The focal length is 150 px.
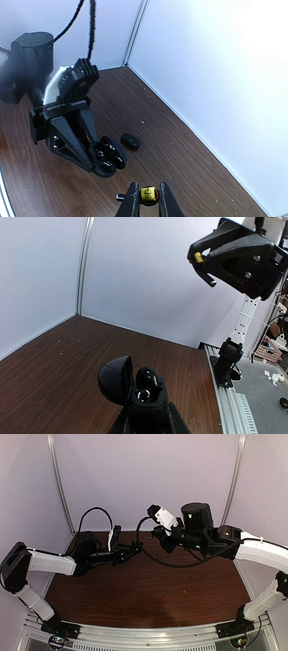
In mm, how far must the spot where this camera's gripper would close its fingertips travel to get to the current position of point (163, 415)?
29

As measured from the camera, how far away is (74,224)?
0.538m

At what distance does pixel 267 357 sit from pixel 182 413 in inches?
30.08

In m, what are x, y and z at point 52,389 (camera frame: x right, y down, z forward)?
(-0.251, 0.155, 0.324)

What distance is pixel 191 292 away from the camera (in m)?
0.673

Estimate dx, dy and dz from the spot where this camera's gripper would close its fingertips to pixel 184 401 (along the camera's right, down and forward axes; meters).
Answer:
(0.105, 0.152, 0.300)

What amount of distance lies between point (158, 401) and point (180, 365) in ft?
1.663

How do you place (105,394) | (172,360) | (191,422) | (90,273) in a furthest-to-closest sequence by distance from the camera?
(90,273) → (172,360) → (191,422) → (105,394)

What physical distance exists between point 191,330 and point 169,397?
42.0cm

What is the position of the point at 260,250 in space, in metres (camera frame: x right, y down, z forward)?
(0.098, -0.069, 0.093)

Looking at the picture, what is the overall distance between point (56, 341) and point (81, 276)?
39.8cm

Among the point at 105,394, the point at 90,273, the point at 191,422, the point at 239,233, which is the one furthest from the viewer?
the point at 90,273

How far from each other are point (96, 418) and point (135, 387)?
0.963ft

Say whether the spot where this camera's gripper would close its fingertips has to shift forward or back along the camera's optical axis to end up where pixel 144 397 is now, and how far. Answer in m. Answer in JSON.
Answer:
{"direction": "back", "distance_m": 0.019}

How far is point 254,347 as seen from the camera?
2.255ft

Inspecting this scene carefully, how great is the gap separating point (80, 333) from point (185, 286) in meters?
0.514

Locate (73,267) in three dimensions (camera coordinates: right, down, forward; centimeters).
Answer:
(-37.7, -32.1, 66.6)

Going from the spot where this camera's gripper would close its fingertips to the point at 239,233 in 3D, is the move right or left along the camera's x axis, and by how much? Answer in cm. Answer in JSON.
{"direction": "right", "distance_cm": 9.5}

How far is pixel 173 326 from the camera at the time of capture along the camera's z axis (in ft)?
2.462

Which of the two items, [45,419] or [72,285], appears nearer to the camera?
[45,419]

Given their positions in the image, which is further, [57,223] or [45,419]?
[57,223]

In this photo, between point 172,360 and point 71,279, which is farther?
point 71,279

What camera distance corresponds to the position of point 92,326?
0.691m

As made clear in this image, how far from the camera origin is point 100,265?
706 millimetres

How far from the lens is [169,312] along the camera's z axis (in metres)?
0.728

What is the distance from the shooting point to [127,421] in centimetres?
6.8

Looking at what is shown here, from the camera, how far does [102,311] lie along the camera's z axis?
79.9 cm
